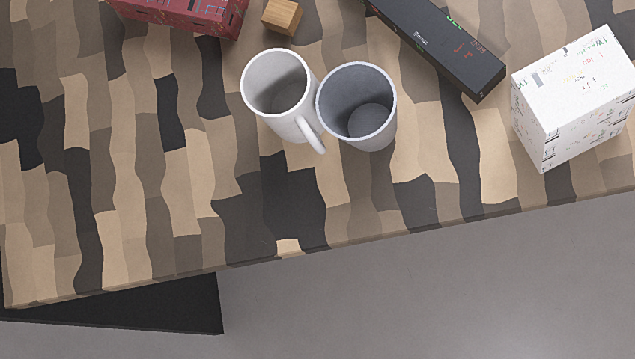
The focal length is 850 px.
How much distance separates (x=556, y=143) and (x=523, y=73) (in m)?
0.082

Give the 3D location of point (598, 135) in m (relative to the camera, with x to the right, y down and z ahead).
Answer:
(0.279, -0.043, 0.846)

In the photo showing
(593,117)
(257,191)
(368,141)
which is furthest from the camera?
(257,191)

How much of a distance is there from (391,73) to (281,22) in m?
0.138

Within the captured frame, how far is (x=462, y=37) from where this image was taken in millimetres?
907

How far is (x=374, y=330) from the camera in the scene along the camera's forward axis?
1.693 metres

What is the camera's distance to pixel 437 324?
166.8 centimetres

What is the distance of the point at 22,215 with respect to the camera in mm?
1021

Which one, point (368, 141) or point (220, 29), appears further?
point (220, 29)

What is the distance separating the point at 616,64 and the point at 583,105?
45 millimetres

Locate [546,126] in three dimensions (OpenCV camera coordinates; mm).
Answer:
(197, -46, 734)

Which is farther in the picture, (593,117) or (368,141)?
(368,141)

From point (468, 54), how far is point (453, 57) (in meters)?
0.016

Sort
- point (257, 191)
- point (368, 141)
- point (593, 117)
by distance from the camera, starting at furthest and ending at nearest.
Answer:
point (257, 191), point (368, 141), point (593, 117)

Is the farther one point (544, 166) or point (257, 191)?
point (257, 191)

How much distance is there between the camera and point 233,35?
3.244 ft

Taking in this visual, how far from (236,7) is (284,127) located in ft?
0.573

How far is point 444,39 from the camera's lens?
2.987 ft

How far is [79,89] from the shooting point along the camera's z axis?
1038mm

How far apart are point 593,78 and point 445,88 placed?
22.6cm

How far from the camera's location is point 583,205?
1653mm

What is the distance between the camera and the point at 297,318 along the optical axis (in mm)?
1732

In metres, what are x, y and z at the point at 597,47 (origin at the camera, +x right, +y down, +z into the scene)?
(0.242, -0.114, 0.738)
